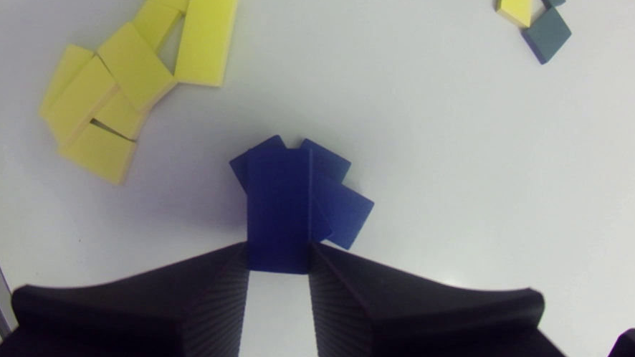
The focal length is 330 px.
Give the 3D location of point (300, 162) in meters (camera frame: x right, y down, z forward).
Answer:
(-0.006, -0.006, 0.120)

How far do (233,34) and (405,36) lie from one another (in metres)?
0.08

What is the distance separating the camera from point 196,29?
0.12 m

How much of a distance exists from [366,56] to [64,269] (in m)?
0.18

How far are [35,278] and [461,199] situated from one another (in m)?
0.22

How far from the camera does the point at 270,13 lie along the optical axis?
0.13 meters

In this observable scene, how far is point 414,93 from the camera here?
0.14 m

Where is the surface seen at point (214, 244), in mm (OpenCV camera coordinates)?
(-43, 28, 132)

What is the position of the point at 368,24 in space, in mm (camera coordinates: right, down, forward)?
(24, -70, 137)

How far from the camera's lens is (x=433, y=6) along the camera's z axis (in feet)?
0.46

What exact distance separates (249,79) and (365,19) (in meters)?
0.06

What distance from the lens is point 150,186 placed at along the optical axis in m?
0.13

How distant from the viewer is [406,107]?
0.14 m

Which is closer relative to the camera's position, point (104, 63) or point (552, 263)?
point (104, 63)

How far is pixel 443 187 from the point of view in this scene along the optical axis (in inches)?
5.47

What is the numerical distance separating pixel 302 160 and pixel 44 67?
0.15 metres

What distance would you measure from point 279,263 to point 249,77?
0.08 m

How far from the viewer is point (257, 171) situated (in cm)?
12.0

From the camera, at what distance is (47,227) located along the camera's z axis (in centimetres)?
12.5
